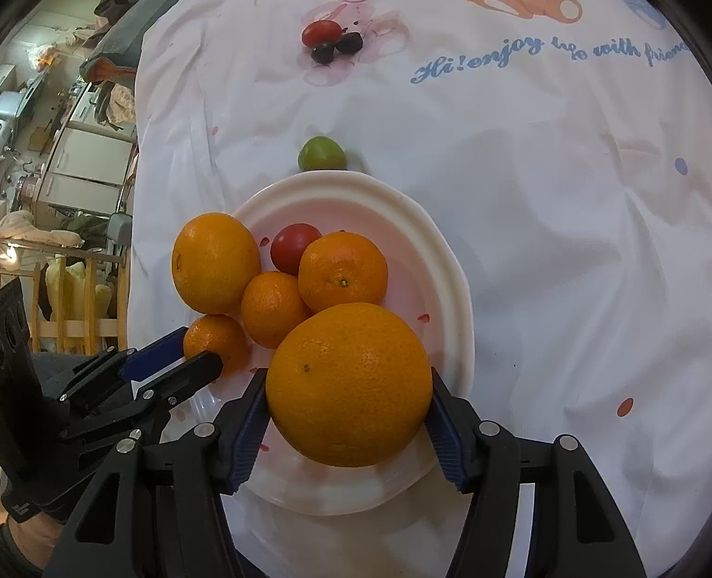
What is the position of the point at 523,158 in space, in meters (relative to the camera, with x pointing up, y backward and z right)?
(0.063, -0.111, 0.081)

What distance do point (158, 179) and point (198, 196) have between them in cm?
8.6

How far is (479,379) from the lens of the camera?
11.7cm

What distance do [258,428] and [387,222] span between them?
4.29 inches

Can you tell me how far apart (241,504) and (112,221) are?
81.11 inches

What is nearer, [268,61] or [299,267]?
[299,267]

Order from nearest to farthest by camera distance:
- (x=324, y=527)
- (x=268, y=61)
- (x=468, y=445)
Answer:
1. (x=468, y=445)
2. (x=324, y=527)
3. (x=268, y=61)

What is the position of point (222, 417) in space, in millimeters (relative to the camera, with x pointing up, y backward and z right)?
(-42, -80, -43)

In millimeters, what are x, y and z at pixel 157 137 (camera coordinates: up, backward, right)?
(197, -263, -248)

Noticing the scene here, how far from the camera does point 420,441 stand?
112 mm

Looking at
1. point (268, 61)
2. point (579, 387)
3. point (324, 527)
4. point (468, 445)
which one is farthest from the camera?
point (268, 61)

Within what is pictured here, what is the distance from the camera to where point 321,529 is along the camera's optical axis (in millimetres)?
133

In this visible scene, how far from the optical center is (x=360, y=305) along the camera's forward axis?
0.10 m

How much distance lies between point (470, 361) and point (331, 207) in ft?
0.36

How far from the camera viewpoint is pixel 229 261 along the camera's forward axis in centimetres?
14.3

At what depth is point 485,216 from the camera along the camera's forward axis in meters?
0.12

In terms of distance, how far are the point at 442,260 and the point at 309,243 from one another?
0.07 meters

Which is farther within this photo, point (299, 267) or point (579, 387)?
point (299, 267)

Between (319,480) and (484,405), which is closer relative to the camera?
(484,405)

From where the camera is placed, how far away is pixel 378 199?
0.14 meters

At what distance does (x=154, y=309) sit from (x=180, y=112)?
0.25 m

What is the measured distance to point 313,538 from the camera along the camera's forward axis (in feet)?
0.44

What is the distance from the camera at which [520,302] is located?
0.370 ft
